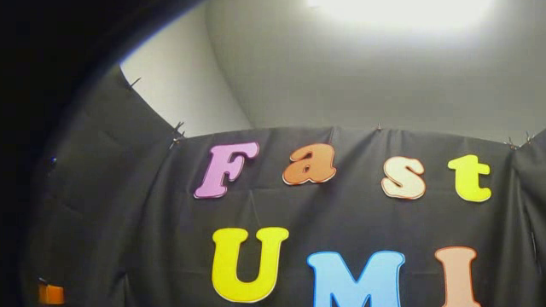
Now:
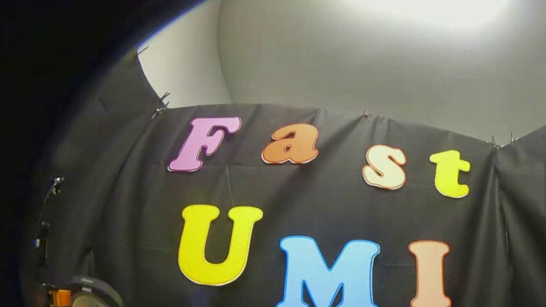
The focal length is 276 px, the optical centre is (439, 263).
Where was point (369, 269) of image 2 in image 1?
[396, 279]
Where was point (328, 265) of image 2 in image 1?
[355, 278]
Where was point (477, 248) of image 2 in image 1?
[504, 251]
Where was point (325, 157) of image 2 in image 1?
[344, 173]
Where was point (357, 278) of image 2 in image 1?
[385, 288]
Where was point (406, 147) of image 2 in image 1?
[422, 156]
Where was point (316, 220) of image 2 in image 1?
[340, 235]
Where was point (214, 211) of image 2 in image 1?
[243, 233]
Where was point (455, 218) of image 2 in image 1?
[480, 222]
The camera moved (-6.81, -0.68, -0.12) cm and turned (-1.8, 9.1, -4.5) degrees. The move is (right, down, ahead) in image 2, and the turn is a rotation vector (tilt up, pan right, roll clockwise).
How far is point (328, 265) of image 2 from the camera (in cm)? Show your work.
Match in image 1: (355, 278)
Lens distortion: too large to triangulate
Depth by eye ≈ 93.1 cm
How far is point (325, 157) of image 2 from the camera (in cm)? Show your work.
Match in image 1: (344, 173)
Lens distortion: too large to triangulate
Depth by eye ≈ 101.8 cm
